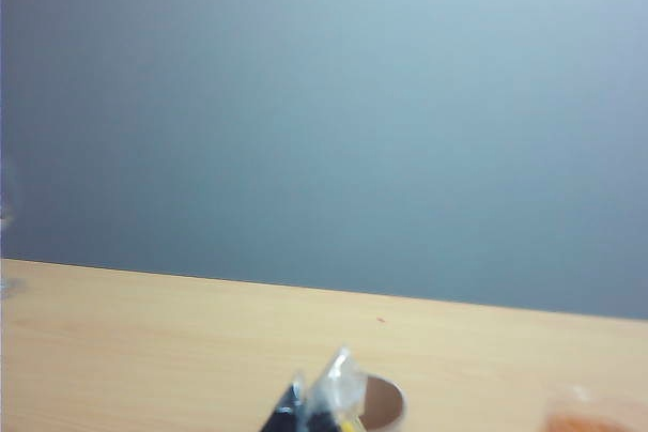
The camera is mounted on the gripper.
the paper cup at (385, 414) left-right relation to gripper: Right.
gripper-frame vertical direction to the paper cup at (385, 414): Down.
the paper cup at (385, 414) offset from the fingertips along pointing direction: 0.22 m.
